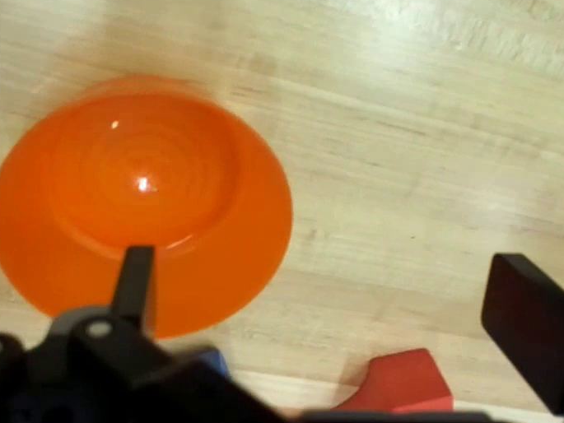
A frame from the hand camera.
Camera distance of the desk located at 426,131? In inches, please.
roughly 11.5 inches
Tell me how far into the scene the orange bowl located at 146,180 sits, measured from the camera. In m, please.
roughly 0.272 metres
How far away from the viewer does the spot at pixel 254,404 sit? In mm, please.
roughly 88 millimetres
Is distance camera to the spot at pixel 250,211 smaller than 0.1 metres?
no
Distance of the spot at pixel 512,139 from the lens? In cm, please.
roughly 30.3 centimetres
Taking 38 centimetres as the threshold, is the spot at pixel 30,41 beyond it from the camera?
no
